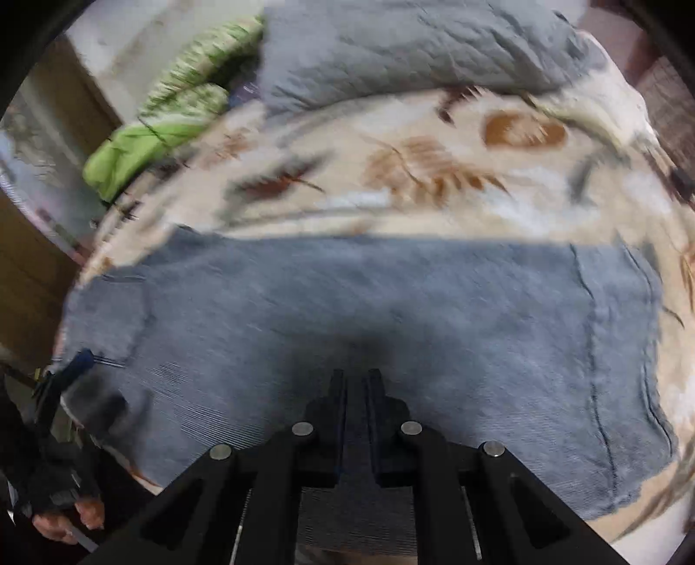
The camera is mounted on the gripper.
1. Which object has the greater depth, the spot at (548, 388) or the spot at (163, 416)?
the spot at (163, 416)
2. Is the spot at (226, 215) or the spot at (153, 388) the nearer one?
the spot at (153, 388)
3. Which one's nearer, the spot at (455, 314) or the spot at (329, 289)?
the spot at (455, 314)
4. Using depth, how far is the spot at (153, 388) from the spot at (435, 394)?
about 0.206 m
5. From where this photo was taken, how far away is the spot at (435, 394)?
about 0.121 m
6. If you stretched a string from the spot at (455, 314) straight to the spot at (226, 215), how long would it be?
about 0.264 m
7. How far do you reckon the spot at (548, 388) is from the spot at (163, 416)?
about 0.247 m
